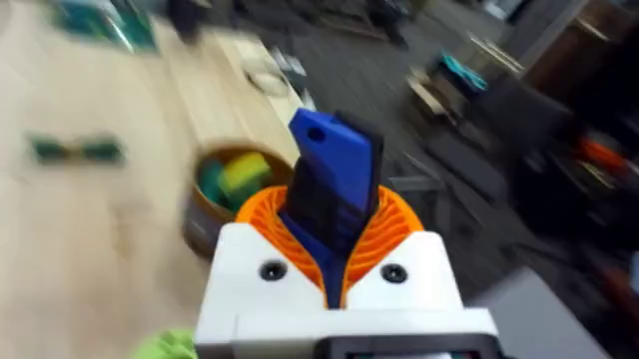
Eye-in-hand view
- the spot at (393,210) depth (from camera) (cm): 14.4
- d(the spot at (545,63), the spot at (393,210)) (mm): 3809
